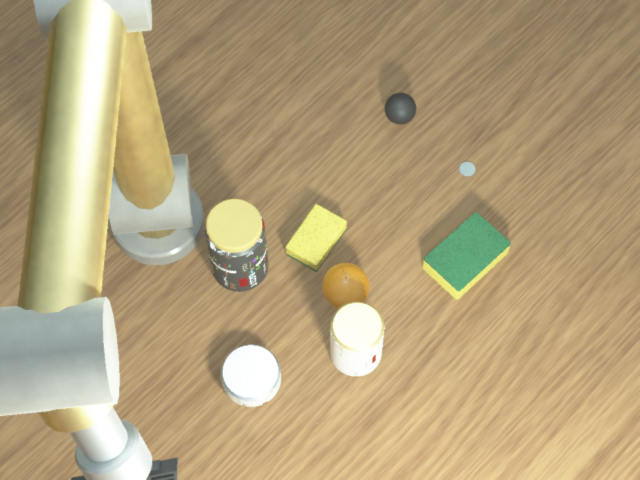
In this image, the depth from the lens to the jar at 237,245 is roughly 1.80 m.
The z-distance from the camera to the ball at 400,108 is 2.01 m.
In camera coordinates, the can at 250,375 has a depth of 1.84 m.
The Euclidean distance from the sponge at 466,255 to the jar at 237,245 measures 0.35 m.
